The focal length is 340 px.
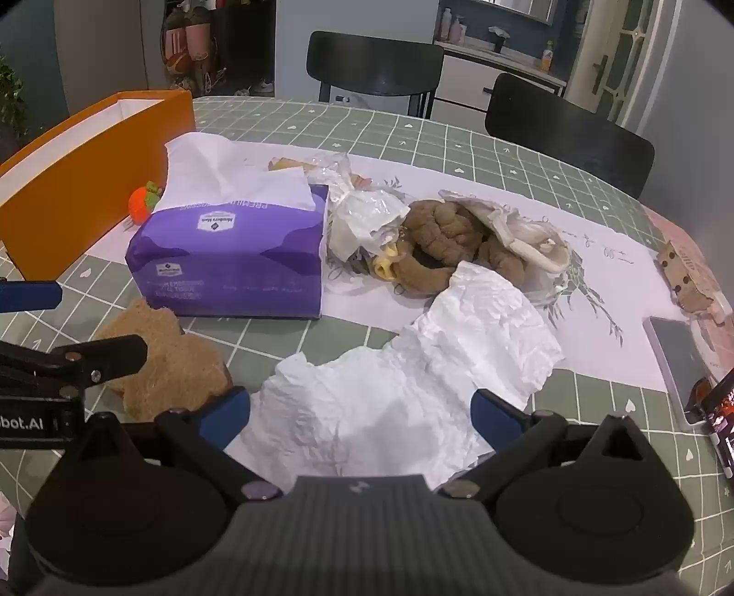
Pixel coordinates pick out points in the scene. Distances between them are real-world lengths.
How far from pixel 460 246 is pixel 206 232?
20.2cm

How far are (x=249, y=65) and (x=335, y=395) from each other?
10.798 ft

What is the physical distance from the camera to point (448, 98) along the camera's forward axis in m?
1.598

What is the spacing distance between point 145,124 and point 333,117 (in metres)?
0.340

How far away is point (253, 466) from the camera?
18.7 centimetres

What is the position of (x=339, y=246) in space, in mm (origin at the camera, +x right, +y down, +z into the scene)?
(-20, -54, 285)

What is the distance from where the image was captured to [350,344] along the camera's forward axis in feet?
0.847

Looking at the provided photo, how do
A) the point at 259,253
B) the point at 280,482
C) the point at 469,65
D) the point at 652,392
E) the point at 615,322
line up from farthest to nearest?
the point at 469,65, the point at 615,322, the point at 652,392, the point at 259,253, the point at 280,482

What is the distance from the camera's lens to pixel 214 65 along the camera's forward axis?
2057 mm

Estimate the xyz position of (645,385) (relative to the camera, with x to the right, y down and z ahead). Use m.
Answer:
(0.281, 0.074, 0.250)

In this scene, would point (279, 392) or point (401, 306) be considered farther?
point (401, 306)

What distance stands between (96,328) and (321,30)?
6.257 ft

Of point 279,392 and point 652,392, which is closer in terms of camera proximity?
point 279,392

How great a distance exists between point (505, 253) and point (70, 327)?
388mm

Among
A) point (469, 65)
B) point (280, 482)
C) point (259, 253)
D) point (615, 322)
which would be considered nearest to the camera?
point (280, 482)

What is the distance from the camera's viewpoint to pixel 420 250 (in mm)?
302

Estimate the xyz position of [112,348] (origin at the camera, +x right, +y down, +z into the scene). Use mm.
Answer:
(-105, 15, 115)

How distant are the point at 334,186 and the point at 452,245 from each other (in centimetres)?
11.5

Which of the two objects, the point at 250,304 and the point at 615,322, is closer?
the point at 250,304

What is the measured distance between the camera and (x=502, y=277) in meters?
0.253

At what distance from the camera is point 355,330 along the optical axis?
267 mm

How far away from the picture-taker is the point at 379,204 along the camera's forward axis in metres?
0.276

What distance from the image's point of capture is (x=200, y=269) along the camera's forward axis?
219 mm
